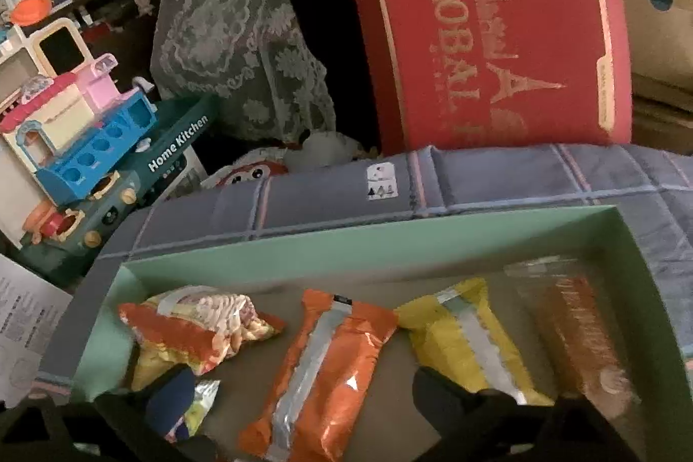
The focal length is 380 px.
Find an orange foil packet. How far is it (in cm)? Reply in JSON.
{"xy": [318, 376], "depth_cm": 21.4}
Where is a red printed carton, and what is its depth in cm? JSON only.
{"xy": [490, 46], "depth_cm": 32.4}
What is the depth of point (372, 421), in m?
0.210
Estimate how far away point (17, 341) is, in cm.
41.3
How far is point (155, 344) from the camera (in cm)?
22.7
